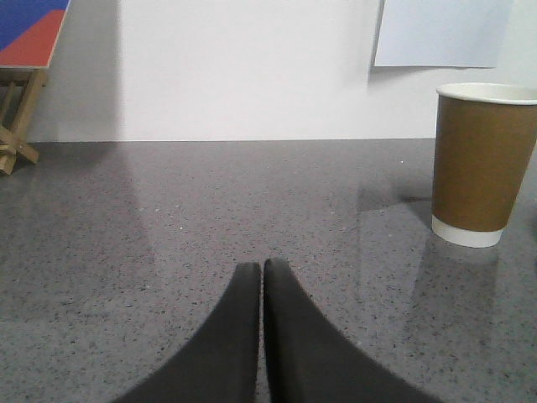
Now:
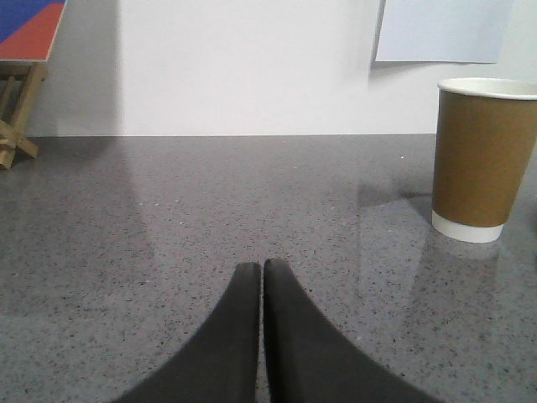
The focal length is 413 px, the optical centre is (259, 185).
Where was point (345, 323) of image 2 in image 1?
[345, 328]
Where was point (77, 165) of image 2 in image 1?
[78, 171]
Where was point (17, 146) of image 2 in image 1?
[17, 152]
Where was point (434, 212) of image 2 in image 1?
[434, 217]
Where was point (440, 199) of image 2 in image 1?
[440, 204]
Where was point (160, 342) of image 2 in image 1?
[161, 348]
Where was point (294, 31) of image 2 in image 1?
[294, 36]
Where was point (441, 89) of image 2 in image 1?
[440, 94]
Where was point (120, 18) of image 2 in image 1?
[120, 24]
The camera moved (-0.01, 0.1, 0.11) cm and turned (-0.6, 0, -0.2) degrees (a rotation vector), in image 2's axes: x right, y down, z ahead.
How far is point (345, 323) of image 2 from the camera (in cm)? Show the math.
Match in image 1: (345, 328)
Lens distortion: small
With the camera's turn undone = (345, 328) rotated by (0.6, 0, 0.2) degrees = (344, 323)
Parallax in x = 344 − 345 = -1 px, too small to triangulate
Estimated depth ≈ 25.6 cm
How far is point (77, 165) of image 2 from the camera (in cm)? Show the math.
Match in image 1: (78, 171)
Lens distortion: small
With the camera's turn undone = (78, 171) rotated by (0.6, 0, 0.2) degrees = (78, 166)
Parallax in x = 78 − 77 = 1 px, too small to triangulate
Estimated depth ≈ 51.7 cm
